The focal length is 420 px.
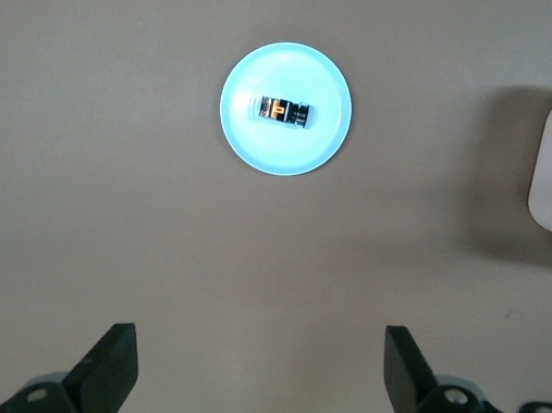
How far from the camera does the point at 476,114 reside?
59.4 centimetres

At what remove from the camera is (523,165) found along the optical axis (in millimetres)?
602

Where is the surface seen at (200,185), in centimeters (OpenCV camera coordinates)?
(-11.2, -3.2, 63.5)

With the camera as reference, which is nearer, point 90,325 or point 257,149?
point 257,149

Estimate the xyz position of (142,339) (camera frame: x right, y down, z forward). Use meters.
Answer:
(-0.212, 0.211, 0.682)

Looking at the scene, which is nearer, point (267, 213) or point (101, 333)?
point (267, 213)

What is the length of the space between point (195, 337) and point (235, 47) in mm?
448

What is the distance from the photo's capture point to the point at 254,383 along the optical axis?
2.242ft

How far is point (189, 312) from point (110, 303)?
4.99 inches

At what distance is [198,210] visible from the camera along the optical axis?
642 millimetres

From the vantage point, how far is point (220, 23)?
0.59m

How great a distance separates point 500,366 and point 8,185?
0.81 m

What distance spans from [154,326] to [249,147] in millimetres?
323

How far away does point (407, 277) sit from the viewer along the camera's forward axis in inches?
25.19

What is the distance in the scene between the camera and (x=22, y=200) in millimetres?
655

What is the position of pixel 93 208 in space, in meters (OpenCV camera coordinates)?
(-0.279, 0.002, 0.651)

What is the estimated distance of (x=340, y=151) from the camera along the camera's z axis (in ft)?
2.02

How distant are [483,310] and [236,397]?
1.350ft

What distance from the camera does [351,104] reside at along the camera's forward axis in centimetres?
60.2

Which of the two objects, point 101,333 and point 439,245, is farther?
point 101,333

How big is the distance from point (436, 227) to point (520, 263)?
0.463 feet
